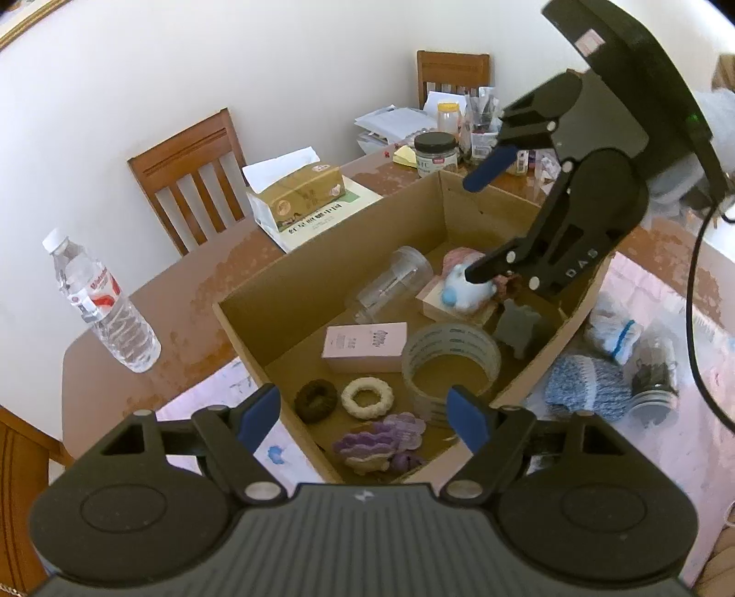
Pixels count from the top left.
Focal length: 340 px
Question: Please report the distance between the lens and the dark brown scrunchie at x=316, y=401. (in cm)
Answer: Roughly 31.1 cm from the viewpoint.

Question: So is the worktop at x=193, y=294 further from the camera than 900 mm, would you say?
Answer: Nope.

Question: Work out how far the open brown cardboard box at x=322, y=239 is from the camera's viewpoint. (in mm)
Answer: The camera is 320 mm from the open brown cardboard box at x=322, y=239.

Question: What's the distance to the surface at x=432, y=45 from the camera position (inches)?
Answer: About 45.1 in.

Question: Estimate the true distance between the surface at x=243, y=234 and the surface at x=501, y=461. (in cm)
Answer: roughly 57.3 cm

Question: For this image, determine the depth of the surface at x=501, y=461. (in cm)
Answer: Depth: 6.9 cm.

